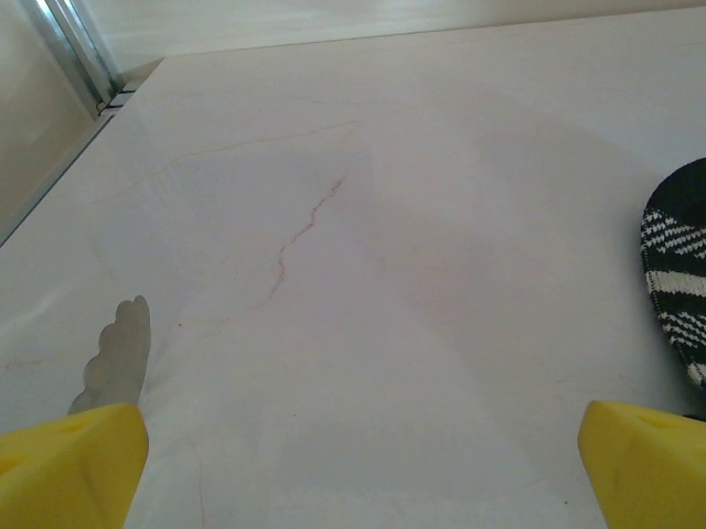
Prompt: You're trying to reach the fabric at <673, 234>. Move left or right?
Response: right

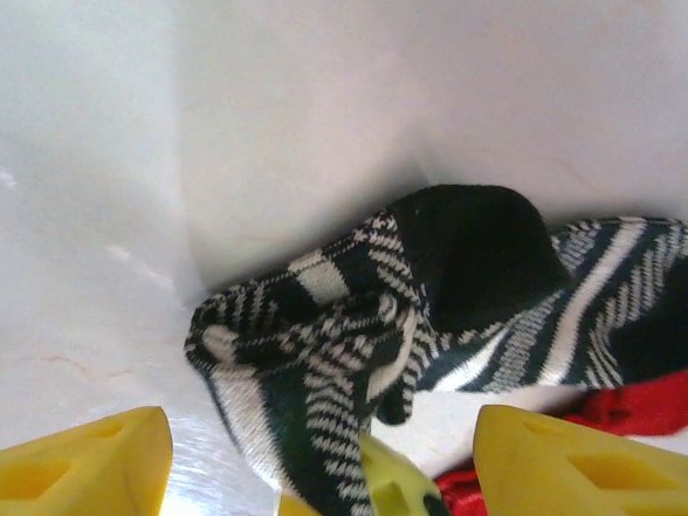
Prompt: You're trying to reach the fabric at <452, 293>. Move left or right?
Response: right

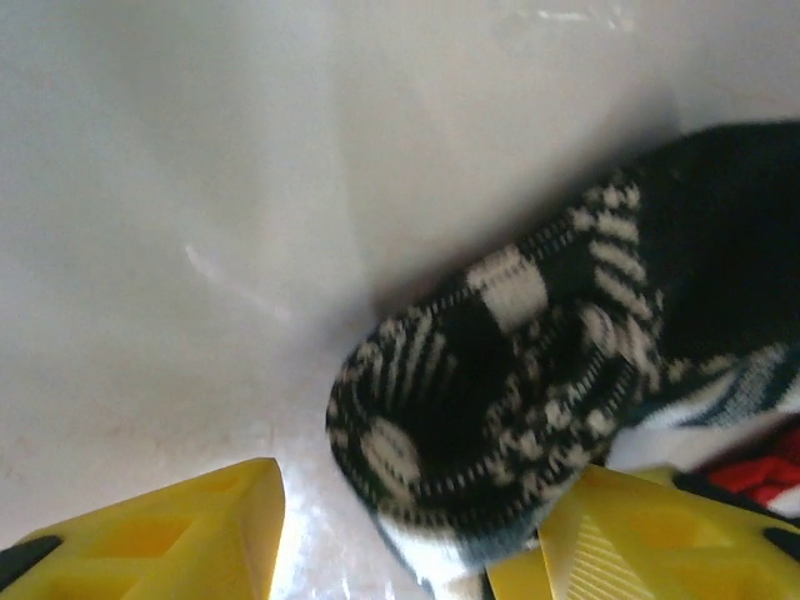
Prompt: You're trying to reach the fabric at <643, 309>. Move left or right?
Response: right

